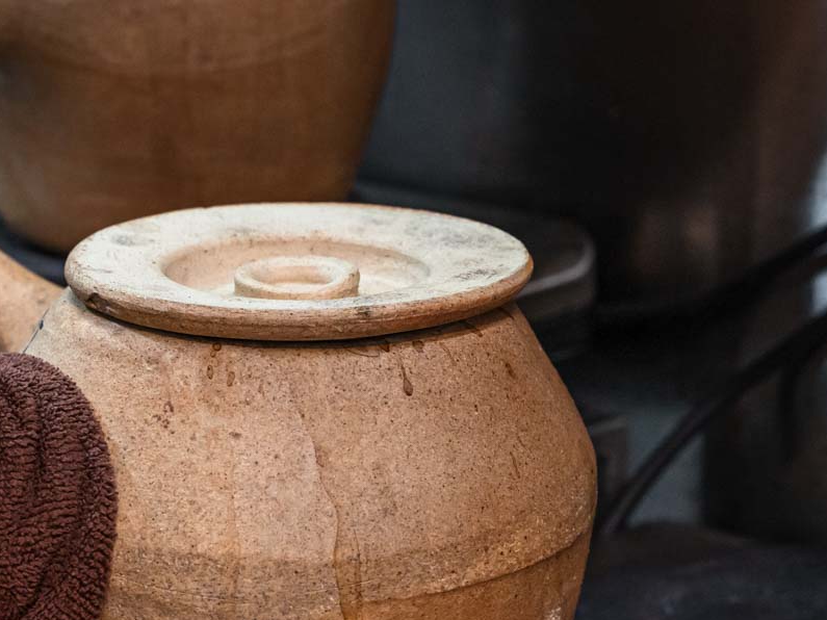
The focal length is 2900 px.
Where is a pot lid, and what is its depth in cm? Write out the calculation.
Pixel: (294, 268)
Opposite edges: (70, 274), (528, 268)
Size in pixels = sqrt((528 - 70)^2 + (274 - 268)^2) = 458 px
Real size ≈ 12.3 cm
Depth = focal length * real size / size in pixels = 2900 * 12.3 / 458 = 77.9 cm
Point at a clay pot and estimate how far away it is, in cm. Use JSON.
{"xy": [300, 532], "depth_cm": 72.4}
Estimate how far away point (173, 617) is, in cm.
73.4
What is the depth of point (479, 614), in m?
0.741
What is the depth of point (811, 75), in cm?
107.2
